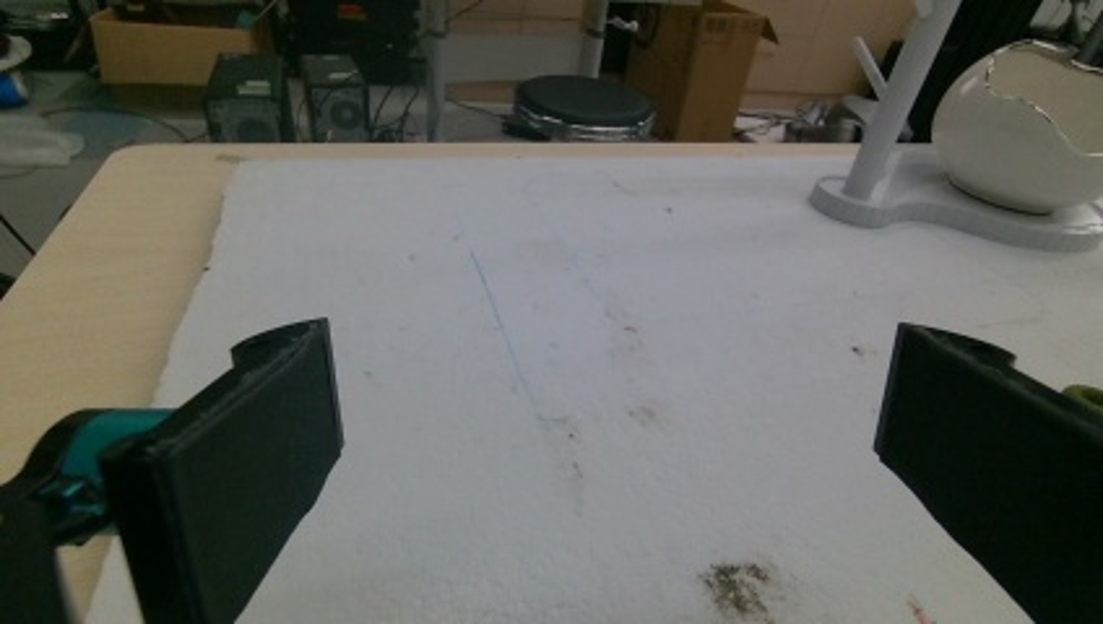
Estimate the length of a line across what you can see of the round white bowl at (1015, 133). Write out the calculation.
True size ≈ 12.4 cm
Edges: (1017, 45), (1017, 209)
Size in pixels = 209 - 45 = 164 px
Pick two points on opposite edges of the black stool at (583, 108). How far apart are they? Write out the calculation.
True size ≈ 30.4 cm
Edges: (513, 104), (654, 113)
Size in pixels = √((654 - 513)² + (113 - 104)²) = 141 px
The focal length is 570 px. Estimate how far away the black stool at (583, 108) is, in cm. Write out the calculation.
Distance from the camera = focal length · true size / size in pixels = 570 · 30.4 / 141 = 122.9 cm
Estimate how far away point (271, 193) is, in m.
0.340
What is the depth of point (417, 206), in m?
0.347
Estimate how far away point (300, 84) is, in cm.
154.0
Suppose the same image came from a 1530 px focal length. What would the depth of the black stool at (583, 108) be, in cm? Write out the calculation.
Distance from the camera = focal length · true size / size in pixels = 1530 · 30.4 / 141 = 329.9 cm
